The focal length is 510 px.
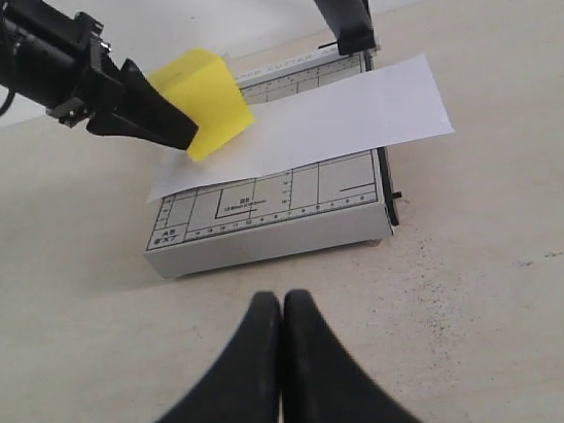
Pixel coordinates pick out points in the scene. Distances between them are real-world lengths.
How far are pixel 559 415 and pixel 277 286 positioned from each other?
0.591 ft

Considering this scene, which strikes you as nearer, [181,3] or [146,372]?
[146,372]

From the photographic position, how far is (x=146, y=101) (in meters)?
0.355

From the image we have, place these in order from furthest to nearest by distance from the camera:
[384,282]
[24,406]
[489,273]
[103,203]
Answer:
1. [103,203]
2. [24,406]
3. [384,282]
4. [489,273]

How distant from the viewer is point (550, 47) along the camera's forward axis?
1.436 ft

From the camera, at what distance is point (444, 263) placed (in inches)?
12.52

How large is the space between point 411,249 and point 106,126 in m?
0.222

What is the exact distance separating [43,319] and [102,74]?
216 millimetres

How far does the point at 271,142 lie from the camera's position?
0.410 metres

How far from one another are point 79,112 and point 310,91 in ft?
0.642

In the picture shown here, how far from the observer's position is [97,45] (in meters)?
0.334

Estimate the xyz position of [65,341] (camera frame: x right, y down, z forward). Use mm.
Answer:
(-165, 98, 394)

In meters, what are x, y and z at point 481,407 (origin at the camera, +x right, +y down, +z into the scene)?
(0.097, 0.095, 0.252)

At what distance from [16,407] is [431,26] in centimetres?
51.4

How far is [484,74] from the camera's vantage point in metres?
0.445

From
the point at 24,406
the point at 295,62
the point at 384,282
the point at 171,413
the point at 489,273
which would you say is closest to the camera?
the point at 171,413

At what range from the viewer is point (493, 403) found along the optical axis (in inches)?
9.89

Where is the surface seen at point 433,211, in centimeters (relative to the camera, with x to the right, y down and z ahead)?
(10.5, 0.0, 35.2)

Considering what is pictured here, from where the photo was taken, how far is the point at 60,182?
0.592 meters

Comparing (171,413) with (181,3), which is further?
(181,3)

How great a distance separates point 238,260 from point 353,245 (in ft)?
0.276

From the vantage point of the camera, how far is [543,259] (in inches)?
11.64

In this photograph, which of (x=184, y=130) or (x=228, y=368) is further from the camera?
(x=184, y=130)
